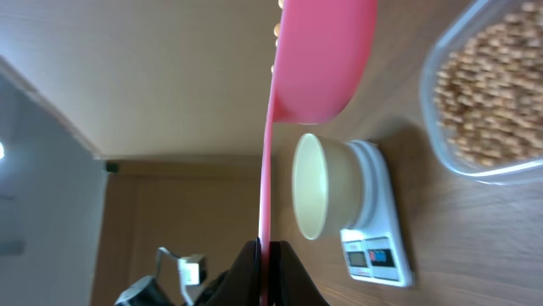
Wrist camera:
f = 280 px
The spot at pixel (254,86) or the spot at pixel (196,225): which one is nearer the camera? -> spot at pixel (254,86)
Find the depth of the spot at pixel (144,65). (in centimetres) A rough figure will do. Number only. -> 66
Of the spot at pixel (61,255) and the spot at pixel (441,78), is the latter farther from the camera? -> No
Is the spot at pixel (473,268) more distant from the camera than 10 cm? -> Yes
